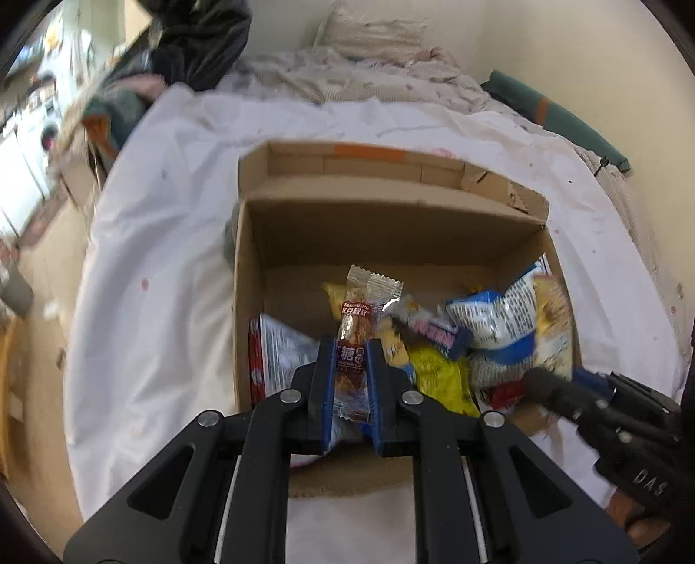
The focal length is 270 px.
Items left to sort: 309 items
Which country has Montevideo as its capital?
Uruguay
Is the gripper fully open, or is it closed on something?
The gripper is closed on a small wrapped item.
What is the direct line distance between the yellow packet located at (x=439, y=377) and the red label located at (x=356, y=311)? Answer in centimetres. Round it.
10 cm
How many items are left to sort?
There are 309 items left to sort.
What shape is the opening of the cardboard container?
It is roughly rectangular.
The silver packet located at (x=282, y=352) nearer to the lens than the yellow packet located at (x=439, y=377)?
yes
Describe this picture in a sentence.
A black gripper holds a small wrapped snack above an open cardboard box of assorted packets, which sits on a white sheet.
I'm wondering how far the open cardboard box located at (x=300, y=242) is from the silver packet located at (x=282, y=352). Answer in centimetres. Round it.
10 cm
